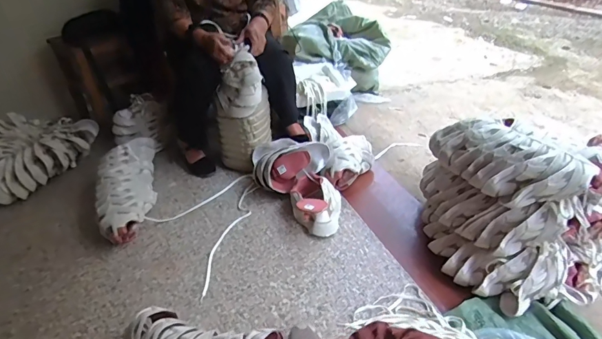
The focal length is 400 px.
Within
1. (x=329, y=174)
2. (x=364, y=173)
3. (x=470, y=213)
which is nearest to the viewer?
(x=470, y=213)

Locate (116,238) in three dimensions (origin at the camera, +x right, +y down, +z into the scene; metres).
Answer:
(-0.559, 0.207, 1.204)

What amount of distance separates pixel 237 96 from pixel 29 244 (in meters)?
0.832

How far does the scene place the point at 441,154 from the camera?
1144mm

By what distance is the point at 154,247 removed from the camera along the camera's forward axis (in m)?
1.248

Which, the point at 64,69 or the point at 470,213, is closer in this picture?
the point at 470,213

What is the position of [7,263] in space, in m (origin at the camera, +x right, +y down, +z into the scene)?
(-0.904, 0.290, 1.230)

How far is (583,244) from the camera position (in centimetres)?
103.8

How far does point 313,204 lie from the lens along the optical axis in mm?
1250

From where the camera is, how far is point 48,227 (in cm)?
136.5

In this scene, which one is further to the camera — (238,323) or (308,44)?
(308,44)

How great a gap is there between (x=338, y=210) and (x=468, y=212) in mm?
411

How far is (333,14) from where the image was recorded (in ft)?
7.704

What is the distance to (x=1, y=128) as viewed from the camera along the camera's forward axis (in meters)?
1.661

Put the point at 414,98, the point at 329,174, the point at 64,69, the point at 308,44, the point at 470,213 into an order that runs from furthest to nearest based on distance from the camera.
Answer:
the point at 414,98
the point at 308,44
the point at 64,69
the point at 329,174
the point at 470,213

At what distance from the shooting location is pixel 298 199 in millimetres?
1293

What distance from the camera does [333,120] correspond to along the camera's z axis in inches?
72.73

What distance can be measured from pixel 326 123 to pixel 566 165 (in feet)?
2.631

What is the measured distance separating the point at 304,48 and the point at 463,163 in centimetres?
122.9

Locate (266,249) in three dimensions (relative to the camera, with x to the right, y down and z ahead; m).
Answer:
(-0.106, 0.244, 1.215)

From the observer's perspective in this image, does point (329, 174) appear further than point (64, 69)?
No

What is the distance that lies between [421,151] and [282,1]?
4.134ft

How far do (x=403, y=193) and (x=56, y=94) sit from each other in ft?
5.747
